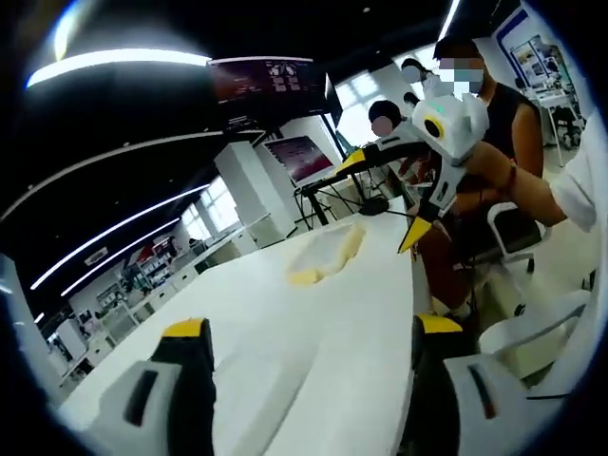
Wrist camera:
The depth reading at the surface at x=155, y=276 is 4.068 m.
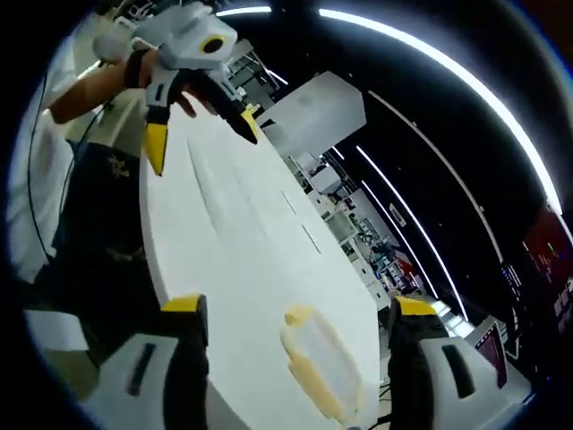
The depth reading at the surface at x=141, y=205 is 0.150 m.
